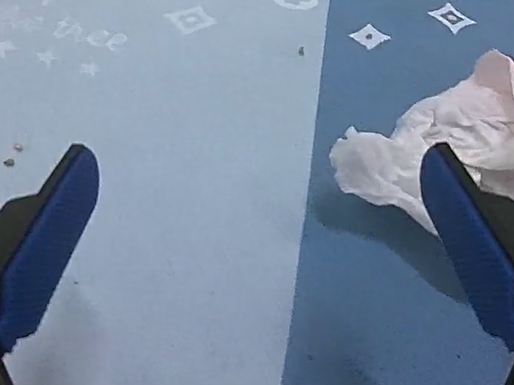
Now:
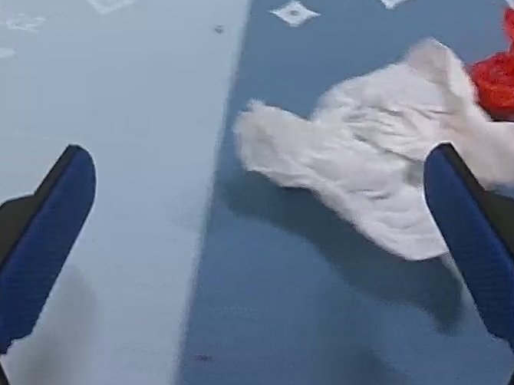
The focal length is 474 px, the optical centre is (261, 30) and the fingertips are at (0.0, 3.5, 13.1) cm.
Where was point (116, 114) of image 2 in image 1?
[205, 131]
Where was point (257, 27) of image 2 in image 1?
[336, 50]
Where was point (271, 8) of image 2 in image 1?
[348, 31]
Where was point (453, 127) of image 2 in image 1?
out of view
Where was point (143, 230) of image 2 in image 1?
[244, 243]
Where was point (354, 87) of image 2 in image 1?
[428, 106]
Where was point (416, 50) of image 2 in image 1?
[482, 63]
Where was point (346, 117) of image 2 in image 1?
[424, 135]
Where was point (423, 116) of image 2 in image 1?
[491, 128]
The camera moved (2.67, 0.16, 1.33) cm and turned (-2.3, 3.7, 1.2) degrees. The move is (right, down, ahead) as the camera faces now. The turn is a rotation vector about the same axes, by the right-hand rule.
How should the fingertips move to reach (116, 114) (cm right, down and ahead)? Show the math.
Match in image 1: (205, 131)
Lens distortion: too large to triangulate
Depth ≈ 19.6 cm
Right of the camera ≈ -6.3 cm
Down from the camera ≈ 3.6 cm
From the fingertips = (right, down, depth) − fingertips = (-6.3, 3.6, 19.6) − (0.0, 3.5, 13.1) = (-6.3, 0.1, 6.5) cm
Between the fingers? no
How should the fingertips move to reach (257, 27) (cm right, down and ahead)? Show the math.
Match in image 1: (336, 50)
Lens distortion: small
With the camera's turn undone = (336, 50) rotated by (2.3, -3.7, -1.2) degrees = (305, 30)
Parallax in x = 305 − 257 = 48 px
Pixels from centre = 305 − 261 = 44 px
Depth = (focal length × move right − pixels from centre × move ahead) / parallax = (474 × 2.67 − 44 × 1.33) / 48 = (1265.58 − 58.52) / 48 = 1207.06 / 48 = 25.1 cm
Right of the camera = (x − centre x) × depth / focal length = (257 − 261) × 25.1 / 474 = -0.2 cm
Down from the camera = (y − centre y) × depth / focal length = (27 − 30) × 25.1 / 474 = -0.2 cm
From the fingertips = (right, down, depth) − fingertips = (-0.2, -0.2, 25.1) − (0.0, 3.5, 13.1) = (-0.2, -3.7, 12.0) cm
Between the fingers? no
